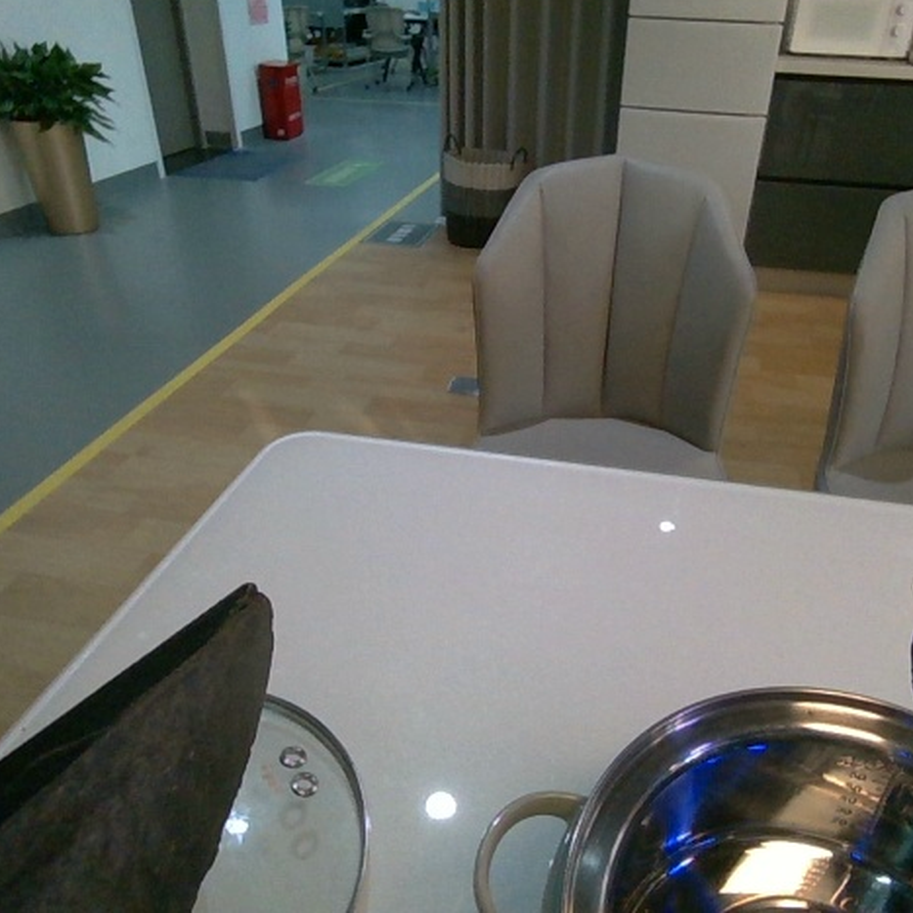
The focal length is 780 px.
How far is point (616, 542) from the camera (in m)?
0.717
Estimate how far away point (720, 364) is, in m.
1.320
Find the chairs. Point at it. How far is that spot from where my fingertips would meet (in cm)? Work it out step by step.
Where the fingertips would meet: at (586, 620), depth ≈ 10.2 cm
Chairs: at (608, 307), depth ≈ 143.8 cm
Ahead = object depth − fingertip depth = 143.8 − 10.2 = 133.6 cm
Right of the fingertips ≈ 15.8 cm
Down from the fingertips ≈ -29.3 cm
Distance = √(ahead² + right² + down²) = √(133.6² + 15.8² + (-29.3)²) = 137.7 cm
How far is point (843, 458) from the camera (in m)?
1.355
